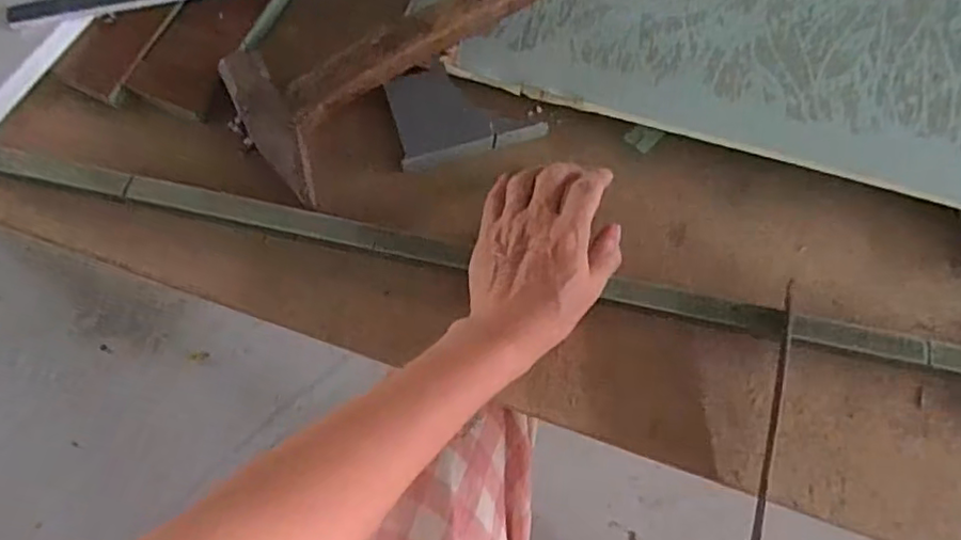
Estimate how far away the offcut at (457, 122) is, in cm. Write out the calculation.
Opposite edges: (401, 163), (548, 124)
Physical size ≈ 11.1 cm
Size in pixels = √((548 − 401)² + (163 − 124)²) = 152 px
Focal length ≈ 660 px
Depth = focal length × physical size ÷ size in pixels = 660 × 11.1 ÷ 152 = 48.2 cm
